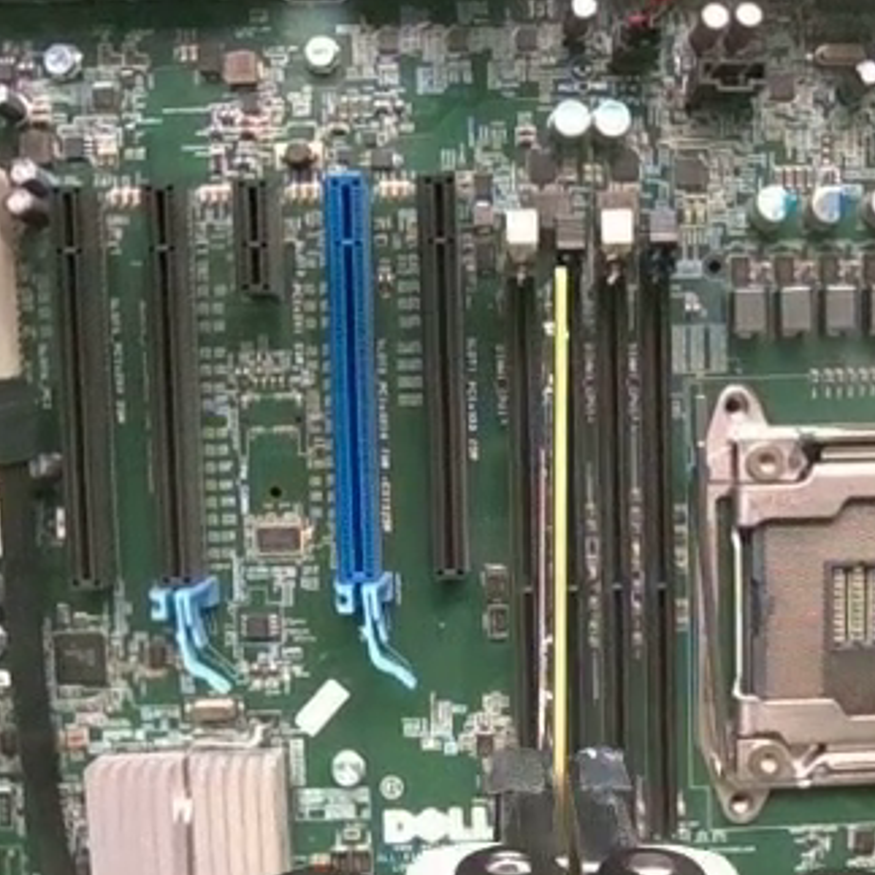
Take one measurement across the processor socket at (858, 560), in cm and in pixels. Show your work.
Actual size: about 8.3 cm
Edge pixels: (854, 428), (865, 783)
Size in pixels = sqrt((865 - 854)^2 + (783 - 428)^2) = 355 px
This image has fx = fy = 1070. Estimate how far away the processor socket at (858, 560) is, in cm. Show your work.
Distance = focal length * actual size / size in pixels = 1070 * 8.3 / 355 = 25.0 cm
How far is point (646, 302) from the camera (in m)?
0.244
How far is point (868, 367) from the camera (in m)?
0.248
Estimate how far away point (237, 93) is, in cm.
24.2
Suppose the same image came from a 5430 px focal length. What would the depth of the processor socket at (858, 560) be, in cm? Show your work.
Distance = focal length * actual size / size in pixels = 5430 * 8.3 / 355 = 127.0 cm
